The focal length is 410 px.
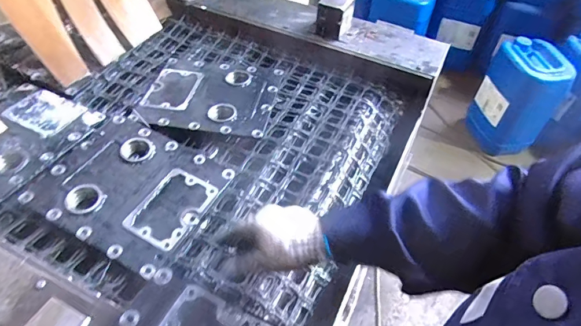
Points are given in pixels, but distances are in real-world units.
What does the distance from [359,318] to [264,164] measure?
858 mm

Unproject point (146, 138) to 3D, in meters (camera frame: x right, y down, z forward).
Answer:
(-0.246, -0.042, 0.698)

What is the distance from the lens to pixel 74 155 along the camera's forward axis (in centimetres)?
66.6

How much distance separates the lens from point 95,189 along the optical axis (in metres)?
0.62

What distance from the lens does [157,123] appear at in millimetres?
721

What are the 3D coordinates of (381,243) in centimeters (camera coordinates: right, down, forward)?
(9.6, 8.5, 43.2)

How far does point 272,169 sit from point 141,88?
0.34 m

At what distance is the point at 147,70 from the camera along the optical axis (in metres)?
0.86

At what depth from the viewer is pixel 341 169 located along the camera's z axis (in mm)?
717

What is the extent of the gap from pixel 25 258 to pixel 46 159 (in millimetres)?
202

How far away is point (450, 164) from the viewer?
70.82 inches

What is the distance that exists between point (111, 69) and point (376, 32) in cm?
55.9

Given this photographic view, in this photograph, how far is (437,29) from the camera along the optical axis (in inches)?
75.14

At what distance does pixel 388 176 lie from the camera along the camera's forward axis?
0.84 metres

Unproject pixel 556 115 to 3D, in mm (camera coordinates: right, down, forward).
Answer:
(1003, -180, 1545)

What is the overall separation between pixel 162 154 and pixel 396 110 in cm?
46.8

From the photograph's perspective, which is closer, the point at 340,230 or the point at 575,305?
the point at 575,305

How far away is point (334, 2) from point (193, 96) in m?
0.34

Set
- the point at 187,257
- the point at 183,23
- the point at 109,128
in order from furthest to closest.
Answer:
the point at 183,23, the point at 109,128, the point at 187,257

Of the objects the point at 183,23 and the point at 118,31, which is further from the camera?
the point at 183,23

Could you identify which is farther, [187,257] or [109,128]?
[109,128]

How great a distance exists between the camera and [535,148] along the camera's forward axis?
167.9 centimetres

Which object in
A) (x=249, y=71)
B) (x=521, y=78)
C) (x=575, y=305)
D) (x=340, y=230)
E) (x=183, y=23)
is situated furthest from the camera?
(x=521, y=78)
